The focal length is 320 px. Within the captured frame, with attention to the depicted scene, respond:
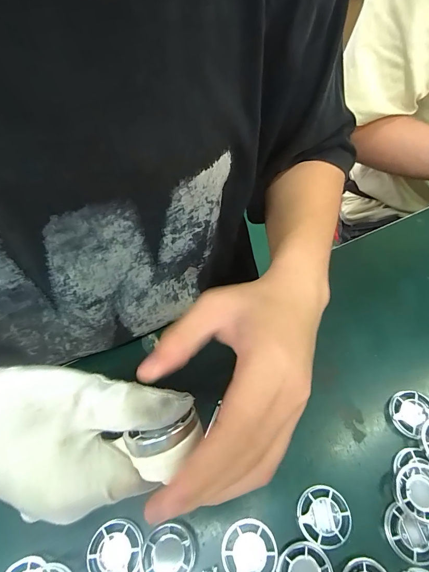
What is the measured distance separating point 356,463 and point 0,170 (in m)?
0.31

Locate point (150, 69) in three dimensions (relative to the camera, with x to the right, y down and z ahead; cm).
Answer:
(-3.2, -10.9, 17.0)

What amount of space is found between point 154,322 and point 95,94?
192mm

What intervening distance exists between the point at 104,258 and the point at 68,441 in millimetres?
130

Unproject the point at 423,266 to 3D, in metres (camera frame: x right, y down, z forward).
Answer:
(0.240, -0.022, 0.363)

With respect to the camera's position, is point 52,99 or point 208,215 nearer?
point 52,99

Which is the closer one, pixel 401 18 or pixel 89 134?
pixel 89 134

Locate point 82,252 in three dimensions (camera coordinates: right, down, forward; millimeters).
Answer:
(-91, -23, 230)

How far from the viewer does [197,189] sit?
23.6 cm

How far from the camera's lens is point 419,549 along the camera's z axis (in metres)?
0.22

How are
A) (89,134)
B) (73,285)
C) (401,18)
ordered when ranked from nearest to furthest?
(89,134), (73,285), (401,18)

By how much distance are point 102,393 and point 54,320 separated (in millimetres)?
117

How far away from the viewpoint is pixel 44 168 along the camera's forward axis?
174 millimetres

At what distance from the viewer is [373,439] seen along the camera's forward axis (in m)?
0.27

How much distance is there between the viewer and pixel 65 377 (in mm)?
173

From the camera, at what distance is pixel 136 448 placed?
0.518 feet

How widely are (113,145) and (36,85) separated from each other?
0.04m

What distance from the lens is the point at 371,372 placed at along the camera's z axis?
29.8cm

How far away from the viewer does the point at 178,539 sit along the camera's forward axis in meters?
0.23

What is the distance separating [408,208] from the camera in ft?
1.80

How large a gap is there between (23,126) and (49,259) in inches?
3.21

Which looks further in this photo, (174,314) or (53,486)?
(174,314)

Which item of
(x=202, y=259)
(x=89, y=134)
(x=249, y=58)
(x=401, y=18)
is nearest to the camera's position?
(x=89, y=134)
